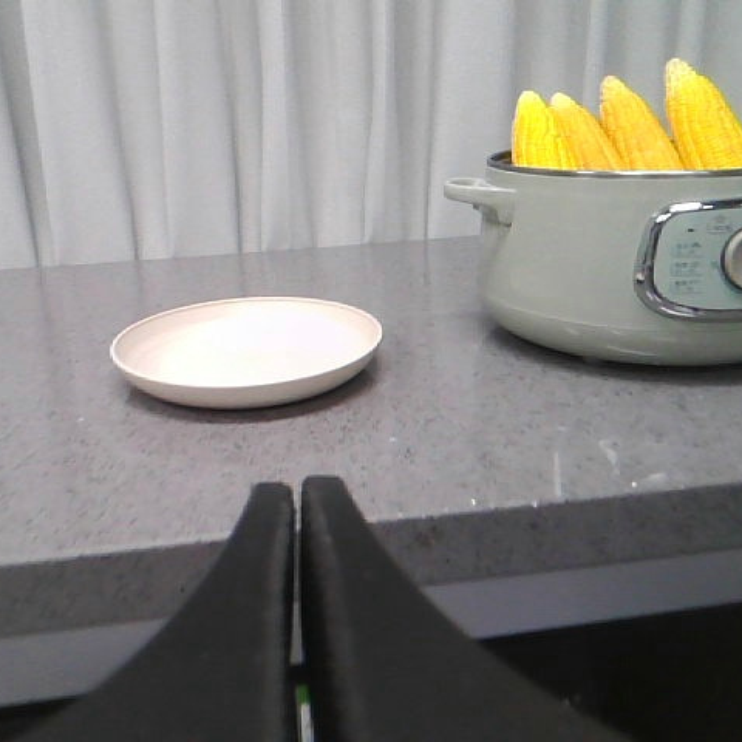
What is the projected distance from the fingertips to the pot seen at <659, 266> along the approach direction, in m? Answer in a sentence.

The pot seen at <659, 266> lies ahead of the gripper tips, along the gripper axis, by 0.348 m.

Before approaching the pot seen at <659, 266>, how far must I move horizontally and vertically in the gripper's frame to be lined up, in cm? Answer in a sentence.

It's 23.1 cm right and 6.0 cm down in the gripper's frame.

